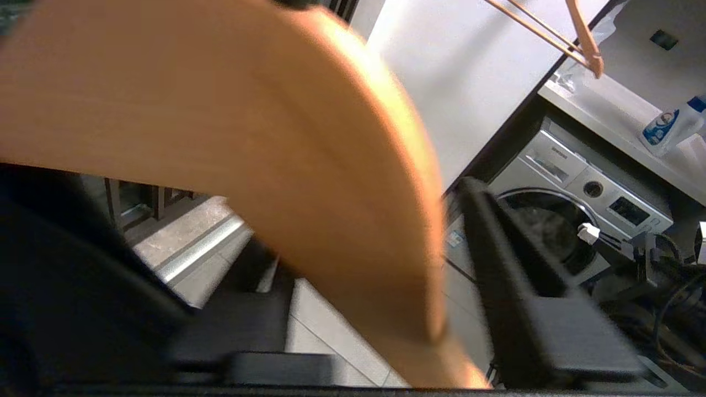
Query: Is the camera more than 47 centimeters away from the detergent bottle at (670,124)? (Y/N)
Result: Y
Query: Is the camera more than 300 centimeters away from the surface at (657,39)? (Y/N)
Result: N
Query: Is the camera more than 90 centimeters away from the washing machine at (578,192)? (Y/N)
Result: Y
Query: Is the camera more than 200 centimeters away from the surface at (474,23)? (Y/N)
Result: N
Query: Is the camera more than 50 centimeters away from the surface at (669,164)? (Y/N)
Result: Y
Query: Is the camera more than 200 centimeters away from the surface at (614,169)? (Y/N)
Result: N
